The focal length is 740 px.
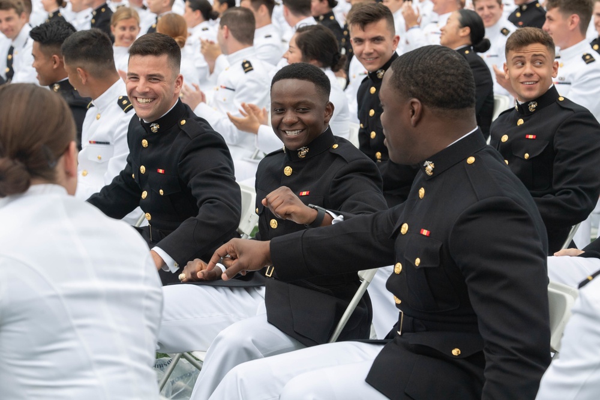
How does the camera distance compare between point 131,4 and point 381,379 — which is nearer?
point 381,379

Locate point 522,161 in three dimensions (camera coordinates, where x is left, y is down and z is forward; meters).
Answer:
(-1.15, -0.20, 3.82)

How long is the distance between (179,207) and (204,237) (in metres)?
0.44

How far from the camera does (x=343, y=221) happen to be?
2.54 meters

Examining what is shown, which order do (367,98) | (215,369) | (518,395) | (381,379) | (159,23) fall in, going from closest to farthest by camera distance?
1. (518,395)
2. (381,379)
3. (215,369)
4. (367,98)
5. (159,23)

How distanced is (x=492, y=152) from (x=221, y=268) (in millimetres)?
1277

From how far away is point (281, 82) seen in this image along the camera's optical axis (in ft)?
10.5

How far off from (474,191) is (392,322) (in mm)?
2104

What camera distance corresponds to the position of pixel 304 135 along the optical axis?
312cm

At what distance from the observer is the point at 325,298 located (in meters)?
2.87

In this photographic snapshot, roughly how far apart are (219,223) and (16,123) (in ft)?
5.32

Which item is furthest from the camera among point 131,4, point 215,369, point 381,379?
point 131,4

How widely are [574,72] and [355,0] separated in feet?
17.5

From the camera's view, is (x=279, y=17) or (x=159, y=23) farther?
(x=279, y=17)

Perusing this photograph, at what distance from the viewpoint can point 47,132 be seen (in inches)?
62.8

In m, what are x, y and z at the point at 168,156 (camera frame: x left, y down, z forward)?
(0.62, -0.20, 3.46)

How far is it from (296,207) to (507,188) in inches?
32.0

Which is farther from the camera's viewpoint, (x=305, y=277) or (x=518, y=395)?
(x=305, y=277)

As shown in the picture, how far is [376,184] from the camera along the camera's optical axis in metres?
3.02

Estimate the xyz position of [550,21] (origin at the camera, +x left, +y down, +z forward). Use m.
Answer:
(-2.07, -1.47, 6.09)

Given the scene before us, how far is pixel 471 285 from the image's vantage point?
1976 millimetres

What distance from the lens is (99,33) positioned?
15.9ft

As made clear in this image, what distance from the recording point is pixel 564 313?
231 centimetres
